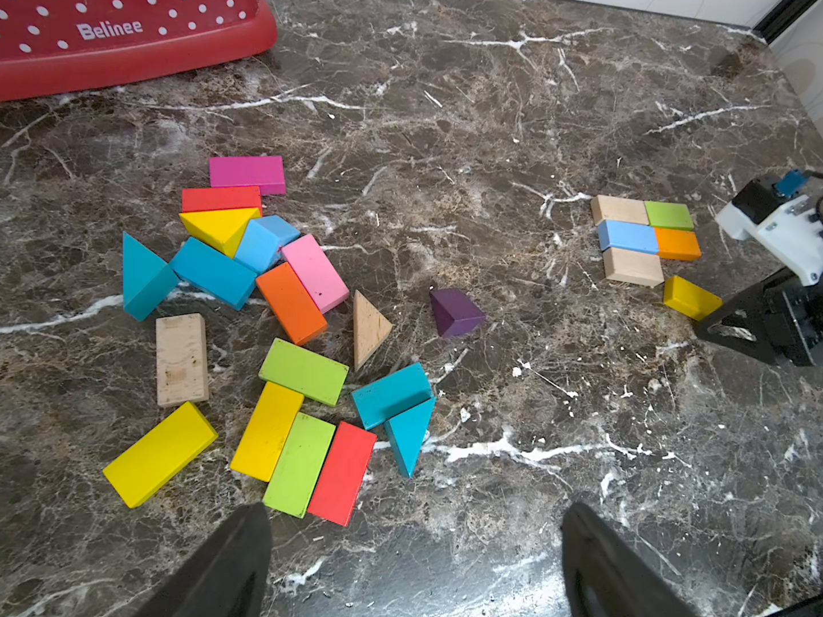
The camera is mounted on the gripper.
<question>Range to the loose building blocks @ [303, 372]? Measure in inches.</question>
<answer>roughly 11.3 inches</answer>
